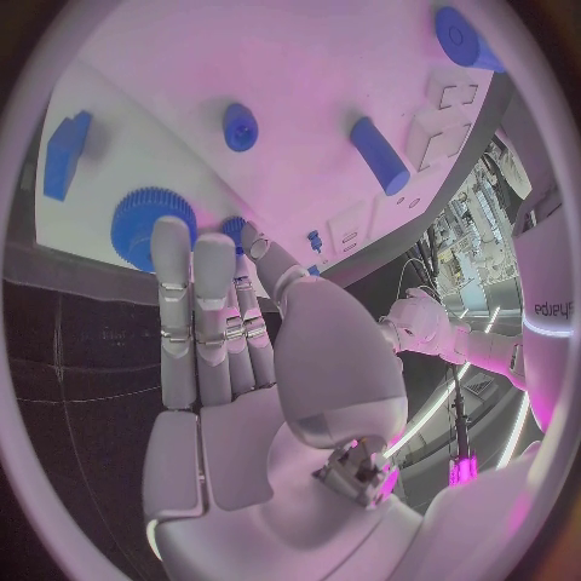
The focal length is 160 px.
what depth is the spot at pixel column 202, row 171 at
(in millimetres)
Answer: Around 78 mm.
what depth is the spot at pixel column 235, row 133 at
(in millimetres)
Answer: Around 48 mm.
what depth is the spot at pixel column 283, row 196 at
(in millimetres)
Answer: Around 113 mm.
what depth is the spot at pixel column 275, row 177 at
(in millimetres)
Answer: Around 95 mm.
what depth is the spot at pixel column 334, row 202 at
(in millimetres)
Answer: Around 153 mm.
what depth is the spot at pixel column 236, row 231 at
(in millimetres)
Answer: Around 121 mm.
